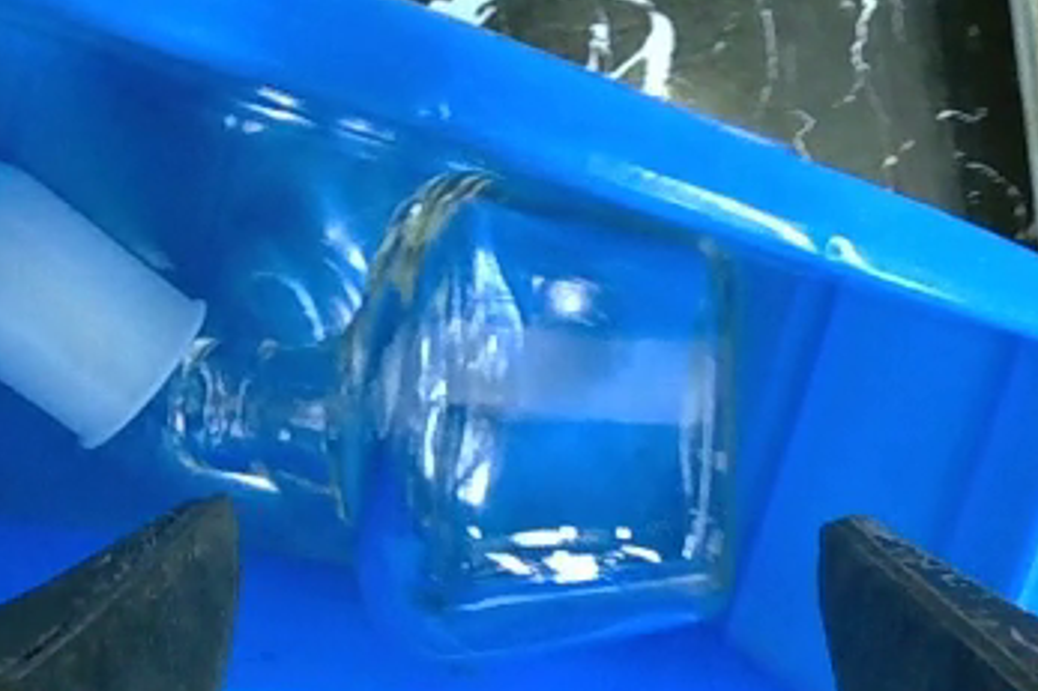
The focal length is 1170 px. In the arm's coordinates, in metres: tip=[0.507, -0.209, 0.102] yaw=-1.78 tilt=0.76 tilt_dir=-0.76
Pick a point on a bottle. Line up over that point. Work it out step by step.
Bottle: pixel (516, 417)
Where the gripper would land: (487, 498)
Gap right in the image ≈ 0.004 m
Gap up in the image ≈ 0.011 m
Image right, in the arm's axes = (cos(yaw), sin(yaw)) = (cos(-1.78), sin(-1.78)) = (-0.208, -0.978)
Image up, in the arm's axes = (-sin(yaw), cos(yaw)) = (0.978, -0.208)
Move = gap right × image right + gap up × image up = 0.004 × (-0.208, -0.978) + 0.011 × (0.978, -0.208) = (0.010, -0.006) m
New position = tip + move = (0.507, -0.209) + (0.010, -0.006) = (0.517, -0.215) m
Length of the move = √(0.010² + (-0.006)²) = 0.012 m
Lined up before the move (within 0.02 m)? 0.012 < 0.02, so yes
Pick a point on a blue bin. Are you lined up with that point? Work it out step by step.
Blue bin: pixel (898, 354)
Where the gripper would land: (487, 498)
Gap right in the image ≈ 0.094 m
Gap up in the image ≈ 0.008 m
Image right, in the arm's axes = (cos(yaw), sin(yaw)) = (cos(-1.78), sin(-1.78)) = (-0.208, -0.978)
Image up, in the arm's axes = (-sin(yaw), cos(yaw)) = (0.978, -0.208)
Move = gap right × image right + gap up × image up = 0.094 × (-0.208, -0.978) + 0.008 × (0.978, -0.208) = (-0.012, -0.094) m
New position = tip + move = (0.507, -0.209) + (-0.012, -0.094) = (0.495, -0.303) m
Length of the move = √((-0.012)² + (-0.094)²) = 0.095 m
Lined up (within 0.02 m)? 0.095 ≥ 0.02, so no
